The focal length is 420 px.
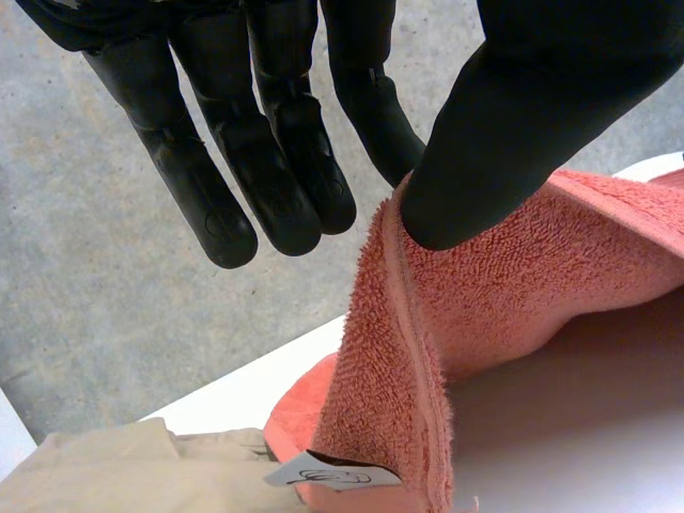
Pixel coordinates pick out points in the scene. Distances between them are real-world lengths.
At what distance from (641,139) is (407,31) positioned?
0.57 meters

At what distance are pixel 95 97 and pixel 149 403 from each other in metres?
0.45

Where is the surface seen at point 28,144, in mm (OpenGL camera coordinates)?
(-427, 157, -564)

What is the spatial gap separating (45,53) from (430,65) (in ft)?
1.91

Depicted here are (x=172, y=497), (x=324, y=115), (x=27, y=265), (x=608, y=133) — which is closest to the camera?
(x=172, y=497)

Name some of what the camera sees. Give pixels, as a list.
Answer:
- white label [332,470]

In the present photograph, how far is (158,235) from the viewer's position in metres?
0.62

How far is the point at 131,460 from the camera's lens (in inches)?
12.68

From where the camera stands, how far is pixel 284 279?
0.68 metres

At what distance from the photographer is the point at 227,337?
65.8 centimetres

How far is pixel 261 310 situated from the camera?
670mm

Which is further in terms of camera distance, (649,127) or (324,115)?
(649,127)

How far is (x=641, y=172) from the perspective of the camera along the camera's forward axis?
31.45 inches

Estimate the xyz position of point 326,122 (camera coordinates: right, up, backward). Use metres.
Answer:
(-0.027, 0.224, -0.682)

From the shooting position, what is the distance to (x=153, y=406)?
24.88 inches

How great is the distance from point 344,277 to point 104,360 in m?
0.38

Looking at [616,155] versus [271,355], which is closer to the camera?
[271,355]

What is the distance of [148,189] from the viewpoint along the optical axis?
610 millimetres
